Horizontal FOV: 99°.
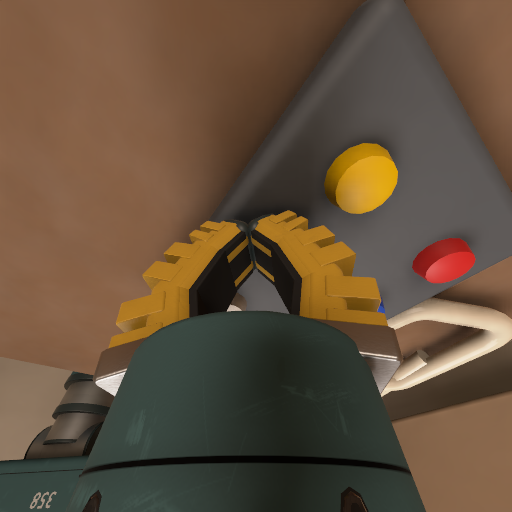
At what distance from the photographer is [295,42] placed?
0.316 feet

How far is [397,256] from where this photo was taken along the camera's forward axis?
14.4 centimetres

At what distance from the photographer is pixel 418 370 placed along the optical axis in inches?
11.20

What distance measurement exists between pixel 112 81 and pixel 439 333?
38.0cm

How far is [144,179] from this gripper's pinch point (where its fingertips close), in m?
0.081

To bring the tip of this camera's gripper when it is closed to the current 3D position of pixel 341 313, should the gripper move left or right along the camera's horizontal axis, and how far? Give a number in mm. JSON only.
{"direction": "right", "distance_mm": 26}

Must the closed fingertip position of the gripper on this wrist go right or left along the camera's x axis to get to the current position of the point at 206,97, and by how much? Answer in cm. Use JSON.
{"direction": "left", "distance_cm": 2.3}

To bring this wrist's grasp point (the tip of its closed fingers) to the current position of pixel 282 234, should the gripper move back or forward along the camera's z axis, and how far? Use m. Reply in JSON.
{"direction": "back", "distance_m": 0.022}

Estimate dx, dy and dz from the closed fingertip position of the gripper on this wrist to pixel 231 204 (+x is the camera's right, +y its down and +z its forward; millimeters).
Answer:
(-11, -25, 1)

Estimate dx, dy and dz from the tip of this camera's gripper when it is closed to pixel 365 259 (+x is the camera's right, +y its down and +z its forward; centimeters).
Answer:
(7.5, 0.6, 2.6)

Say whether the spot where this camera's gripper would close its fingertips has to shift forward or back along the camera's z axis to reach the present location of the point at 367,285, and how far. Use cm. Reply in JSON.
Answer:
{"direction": "back", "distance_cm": 5.0}

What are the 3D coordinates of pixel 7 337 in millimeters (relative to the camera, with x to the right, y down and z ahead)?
(-281, 92, 245)

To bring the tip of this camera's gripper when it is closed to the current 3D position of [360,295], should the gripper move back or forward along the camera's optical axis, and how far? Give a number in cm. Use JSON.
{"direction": "back", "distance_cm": 5.3}

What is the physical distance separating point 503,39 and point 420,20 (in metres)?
0.041

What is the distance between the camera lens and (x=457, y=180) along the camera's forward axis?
111mm

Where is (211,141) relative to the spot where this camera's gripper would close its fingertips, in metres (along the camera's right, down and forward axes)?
(-0.023, -0.061, 0.003)

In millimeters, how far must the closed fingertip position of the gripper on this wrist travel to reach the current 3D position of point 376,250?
83

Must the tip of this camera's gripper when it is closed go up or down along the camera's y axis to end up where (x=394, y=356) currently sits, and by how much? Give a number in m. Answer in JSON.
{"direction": "down", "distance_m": 0.027}

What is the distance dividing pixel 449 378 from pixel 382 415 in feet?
3.135

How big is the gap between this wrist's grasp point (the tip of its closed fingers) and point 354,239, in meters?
0.065
